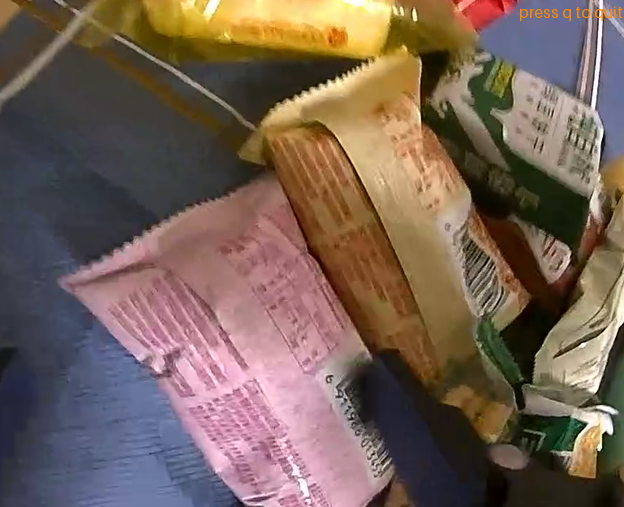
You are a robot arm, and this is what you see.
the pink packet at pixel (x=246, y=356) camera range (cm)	10.6
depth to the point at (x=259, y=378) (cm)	10.6
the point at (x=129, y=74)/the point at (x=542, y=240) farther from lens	point at (x=542, y=240)
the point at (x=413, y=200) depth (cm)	12.7
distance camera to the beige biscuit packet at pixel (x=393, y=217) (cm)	12.7
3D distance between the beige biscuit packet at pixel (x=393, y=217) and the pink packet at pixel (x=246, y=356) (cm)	5.1
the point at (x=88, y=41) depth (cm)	13.3
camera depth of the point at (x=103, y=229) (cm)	12.9
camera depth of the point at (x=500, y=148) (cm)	14.3
